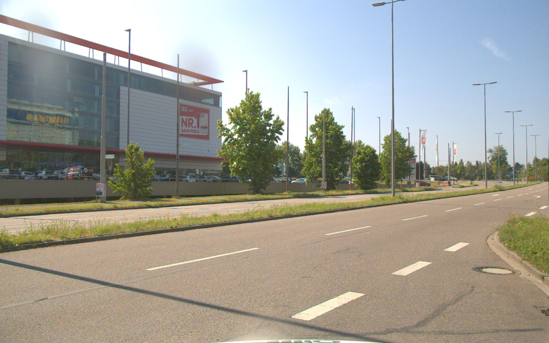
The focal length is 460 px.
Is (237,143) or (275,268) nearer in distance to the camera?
(275,268)

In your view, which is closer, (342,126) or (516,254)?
(516,254)

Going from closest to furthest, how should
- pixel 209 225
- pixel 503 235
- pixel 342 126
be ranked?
pixel 503 235
pixel 209 225
pixel 342 126

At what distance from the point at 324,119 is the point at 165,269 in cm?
5397

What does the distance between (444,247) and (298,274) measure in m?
4.56

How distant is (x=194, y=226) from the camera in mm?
13577

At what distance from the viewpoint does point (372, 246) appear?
1056 cm

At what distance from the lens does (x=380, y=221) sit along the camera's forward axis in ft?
54.8

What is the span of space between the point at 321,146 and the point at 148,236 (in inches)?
1926

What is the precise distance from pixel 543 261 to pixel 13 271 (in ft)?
29.5

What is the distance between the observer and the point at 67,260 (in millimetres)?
8555

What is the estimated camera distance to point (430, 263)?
8524 mm

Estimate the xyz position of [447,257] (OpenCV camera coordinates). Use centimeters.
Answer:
(334, 169, 916)

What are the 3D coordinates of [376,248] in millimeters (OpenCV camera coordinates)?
(2176, 1699, 10350)

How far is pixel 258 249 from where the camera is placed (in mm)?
9964

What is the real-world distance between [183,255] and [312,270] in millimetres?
2786

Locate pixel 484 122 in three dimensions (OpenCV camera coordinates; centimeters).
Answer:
(2407, -521, 5402)

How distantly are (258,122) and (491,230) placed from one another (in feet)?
114

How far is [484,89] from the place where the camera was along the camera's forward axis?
54.2 meters

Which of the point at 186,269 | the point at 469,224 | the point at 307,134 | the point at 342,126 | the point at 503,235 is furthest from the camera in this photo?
the point at 307,134

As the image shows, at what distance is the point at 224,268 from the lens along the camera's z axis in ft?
26.0

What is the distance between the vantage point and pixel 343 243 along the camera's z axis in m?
11.0

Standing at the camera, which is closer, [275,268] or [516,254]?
[275,268]
